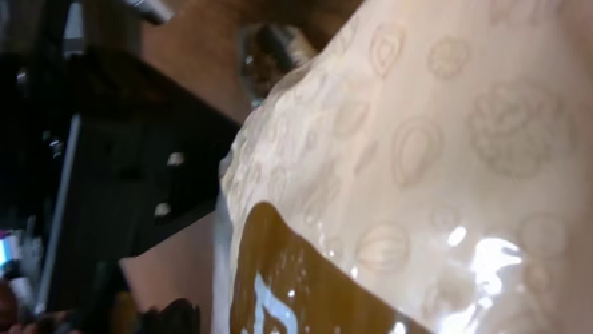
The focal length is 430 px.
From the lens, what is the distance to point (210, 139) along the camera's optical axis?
0.548ft

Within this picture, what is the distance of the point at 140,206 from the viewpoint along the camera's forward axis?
0.151 metres

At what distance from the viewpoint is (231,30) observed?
24.0cm

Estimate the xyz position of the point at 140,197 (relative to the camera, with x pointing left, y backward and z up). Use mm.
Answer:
(51, -149, -10)

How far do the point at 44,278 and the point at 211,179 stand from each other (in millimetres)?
66

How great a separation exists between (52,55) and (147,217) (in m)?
0.058

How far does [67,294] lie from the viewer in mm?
130

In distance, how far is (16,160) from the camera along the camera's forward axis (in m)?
0.126

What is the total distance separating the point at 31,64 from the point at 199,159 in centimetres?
6.0

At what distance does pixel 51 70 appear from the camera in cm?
12.6

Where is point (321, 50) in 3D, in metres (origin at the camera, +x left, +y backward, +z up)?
(-0.010, -0.176, 0.047)

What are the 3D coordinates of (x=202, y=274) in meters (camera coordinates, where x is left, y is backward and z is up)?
(0.071, -0.340, -0.082)

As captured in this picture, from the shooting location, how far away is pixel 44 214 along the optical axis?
134 millimetres

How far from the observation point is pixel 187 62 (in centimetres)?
30.0

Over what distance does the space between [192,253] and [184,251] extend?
2.0cm

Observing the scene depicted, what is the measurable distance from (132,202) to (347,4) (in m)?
0.102

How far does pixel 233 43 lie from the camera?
24.1 centimetres
